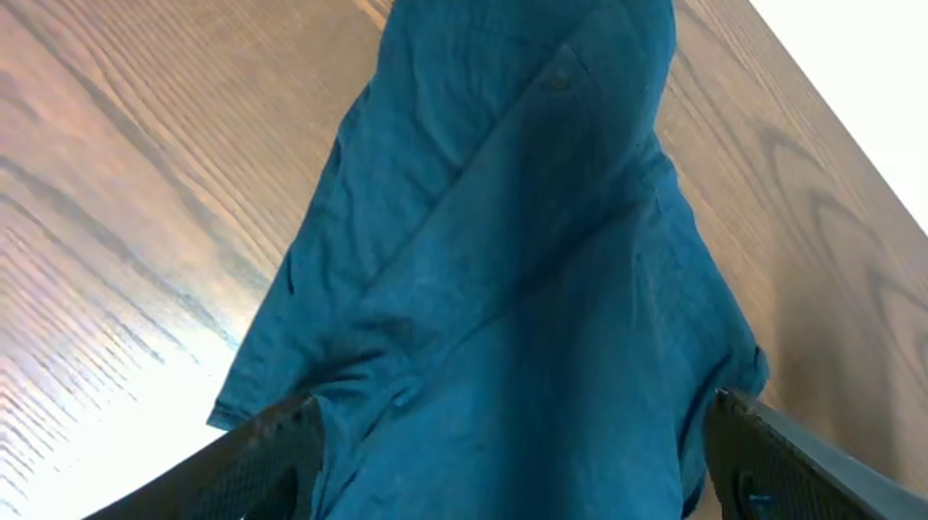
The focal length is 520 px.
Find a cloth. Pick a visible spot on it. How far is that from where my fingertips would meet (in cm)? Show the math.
Where the fingertips would meet: pixel (509, 417), depth ~ 9.5 cm
Cloth: pixel (502, 321), depth ~ 37.2 cm
Ahead = object depth - fingertip depth = 37.2 - 9.5 = 27.7 cm
Right of the fingertips ~ -0.8 cm
Down from the fingertips ~ 2.9 cm
Straight-line distance = sqrt(ahead**2 + right**2 + down**2) = sqrt(27.7**2 + (-0.8)**2 + 2.9**2) = 27.9 cm
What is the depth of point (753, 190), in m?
0.523
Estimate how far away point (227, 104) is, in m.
0.377
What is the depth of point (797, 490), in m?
0.067
